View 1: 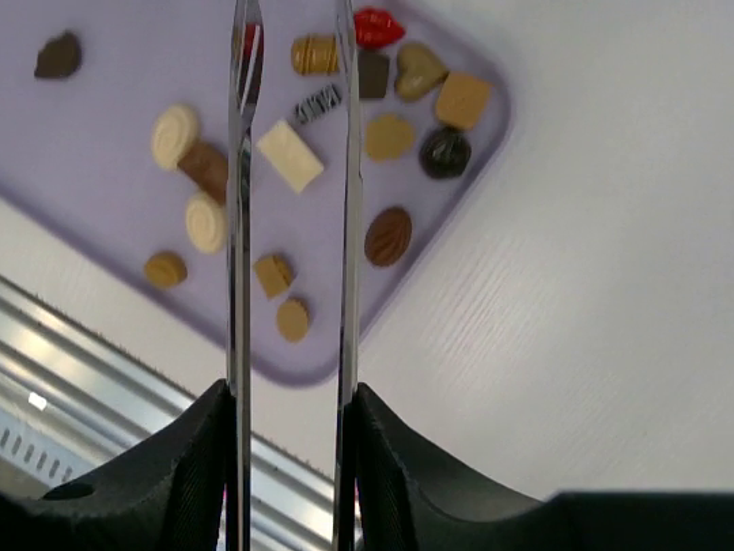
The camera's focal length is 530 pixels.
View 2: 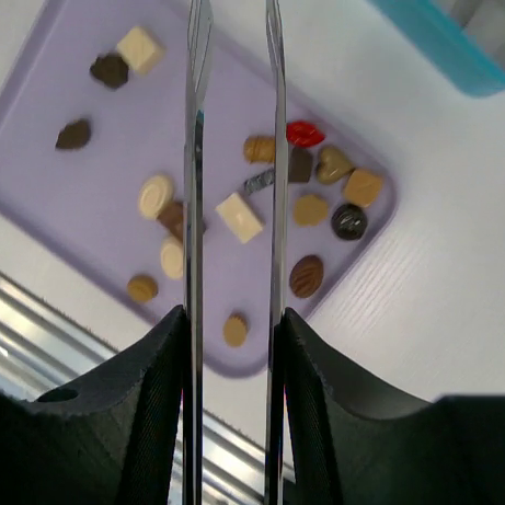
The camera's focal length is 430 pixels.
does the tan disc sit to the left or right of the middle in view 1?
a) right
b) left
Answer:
b)
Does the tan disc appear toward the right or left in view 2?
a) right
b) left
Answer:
b)
